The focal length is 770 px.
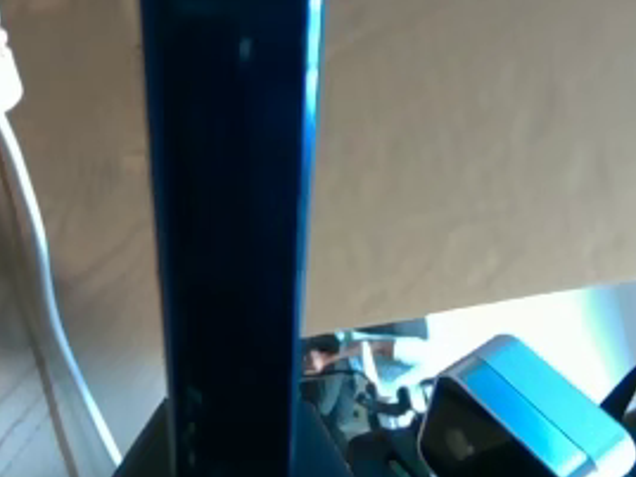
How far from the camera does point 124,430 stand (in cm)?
66.1

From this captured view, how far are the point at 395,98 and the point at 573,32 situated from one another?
0.199 meters

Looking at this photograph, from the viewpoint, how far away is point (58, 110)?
0.642m

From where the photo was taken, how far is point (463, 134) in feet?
2.886

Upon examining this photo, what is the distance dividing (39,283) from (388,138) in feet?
1.520

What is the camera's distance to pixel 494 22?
832mm

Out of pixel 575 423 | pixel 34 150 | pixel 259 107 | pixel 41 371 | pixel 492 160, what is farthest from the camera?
pixel 492 160

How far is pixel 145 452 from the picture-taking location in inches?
3.03

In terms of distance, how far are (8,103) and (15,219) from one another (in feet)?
0.281

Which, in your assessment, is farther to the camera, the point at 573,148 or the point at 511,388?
the point at 573,148

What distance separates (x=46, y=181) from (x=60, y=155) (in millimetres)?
42

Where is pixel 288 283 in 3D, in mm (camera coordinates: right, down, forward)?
(-2, 3, 59)

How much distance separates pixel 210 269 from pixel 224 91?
0.046ft

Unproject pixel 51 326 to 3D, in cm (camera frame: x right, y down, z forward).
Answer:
(-19.8, 6.5, 56.3)

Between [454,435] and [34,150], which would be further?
[34,150]

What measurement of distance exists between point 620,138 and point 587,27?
0.128 meters

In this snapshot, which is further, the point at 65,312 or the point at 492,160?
the point at 492,160

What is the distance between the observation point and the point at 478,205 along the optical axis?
0.909 metres

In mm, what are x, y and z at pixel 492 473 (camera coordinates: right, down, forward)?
(40, 55, 192)

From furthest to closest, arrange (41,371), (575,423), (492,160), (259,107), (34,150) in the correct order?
1. (492,160)
2. (34,150)
3. (41,371)
4. (575,423)
5. (259,107)

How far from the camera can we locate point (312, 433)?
0.271 ft

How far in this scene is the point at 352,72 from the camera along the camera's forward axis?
0.866 m

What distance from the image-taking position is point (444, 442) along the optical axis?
0.662 feet
